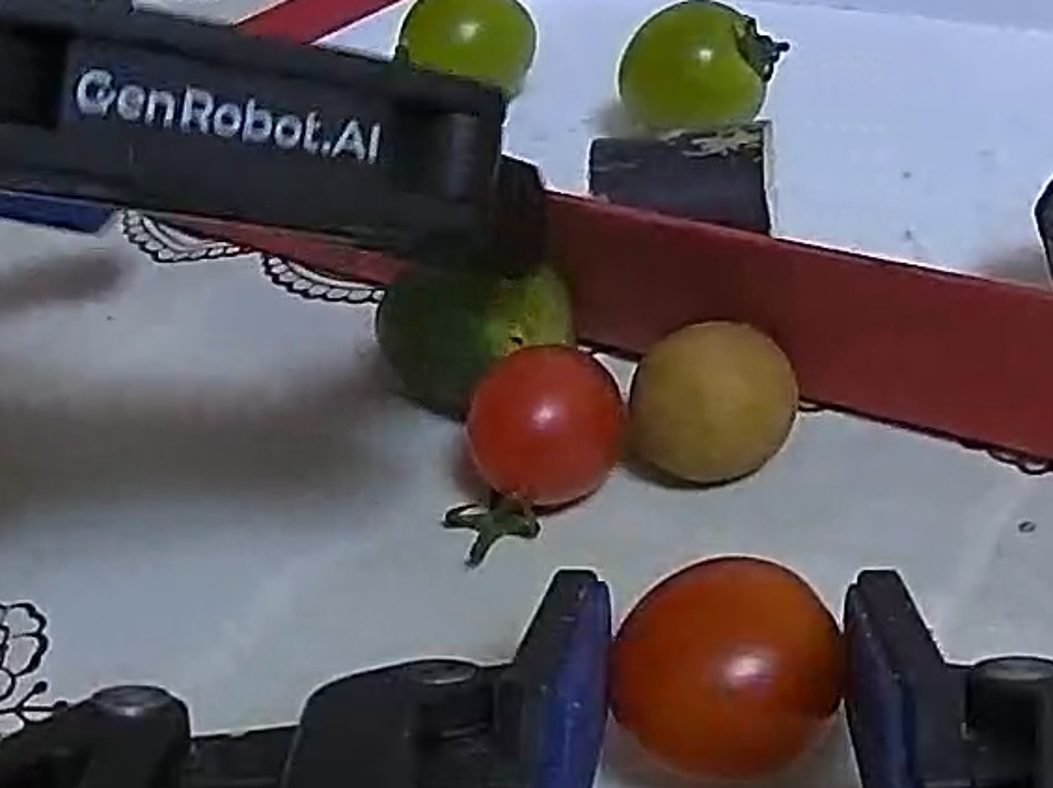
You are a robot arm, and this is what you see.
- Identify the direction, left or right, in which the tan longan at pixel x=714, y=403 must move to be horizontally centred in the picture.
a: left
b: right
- a
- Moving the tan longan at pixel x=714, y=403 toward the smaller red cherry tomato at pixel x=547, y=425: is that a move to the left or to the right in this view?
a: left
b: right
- a
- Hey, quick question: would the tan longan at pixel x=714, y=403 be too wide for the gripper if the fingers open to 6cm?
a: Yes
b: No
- b
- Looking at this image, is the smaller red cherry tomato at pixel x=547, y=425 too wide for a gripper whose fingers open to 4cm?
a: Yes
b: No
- b
